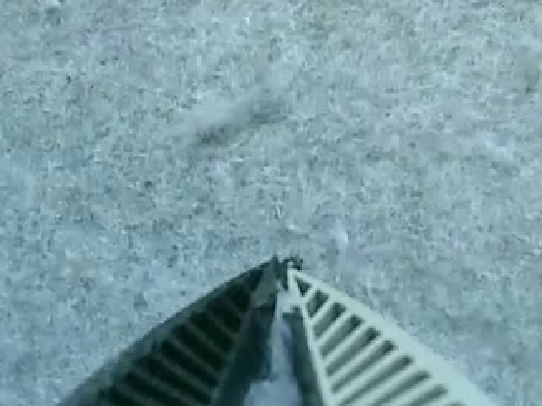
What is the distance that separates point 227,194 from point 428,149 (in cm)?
5.5

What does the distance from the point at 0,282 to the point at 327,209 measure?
9.4 centimetres

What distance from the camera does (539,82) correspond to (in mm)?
192

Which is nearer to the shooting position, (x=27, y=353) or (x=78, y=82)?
(x=27, y=353)

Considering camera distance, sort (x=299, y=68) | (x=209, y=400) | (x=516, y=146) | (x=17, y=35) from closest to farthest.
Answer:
1. (x=209, y=400)
2. (x=516, y=146)
3. (x=299, y=68)
4. (x=17, y=35)

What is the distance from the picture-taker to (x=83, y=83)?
8.88 inches

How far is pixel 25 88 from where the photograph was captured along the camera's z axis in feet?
0.76

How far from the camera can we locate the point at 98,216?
21.2 cm

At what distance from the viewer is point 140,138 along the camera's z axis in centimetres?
21.6

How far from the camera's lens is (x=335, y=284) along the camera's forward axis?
0.624ft

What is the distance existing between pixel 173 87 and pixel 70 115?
32mm

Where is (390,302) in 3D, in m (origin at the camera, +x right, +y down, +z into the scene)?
(0.030, 0.025, 0.186)

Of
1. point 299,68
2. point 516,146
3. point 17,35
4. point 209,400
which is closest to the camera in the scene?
point 209,400

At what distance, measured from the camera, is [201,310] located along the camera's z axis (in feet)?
0.40

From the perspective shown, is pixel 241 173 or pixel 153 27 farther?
pixel 153 27

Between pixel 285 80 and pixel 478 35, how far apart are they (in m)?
0.05

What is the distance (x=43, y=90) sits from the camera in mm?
228

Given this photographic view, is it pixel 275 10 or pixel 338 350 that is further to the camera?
pixel 275 10

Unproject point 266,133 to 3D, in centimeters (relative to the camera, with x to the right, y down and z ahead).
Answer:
(-0.1, -1.9, 20.6)

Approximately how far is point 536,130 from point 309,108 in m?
0.06

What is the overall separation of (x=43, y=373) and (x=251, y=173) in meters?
0.08

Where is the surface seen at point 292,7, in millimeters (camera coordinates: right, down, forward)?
(6, -57, 215)

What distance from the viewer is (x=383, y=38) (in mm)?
206
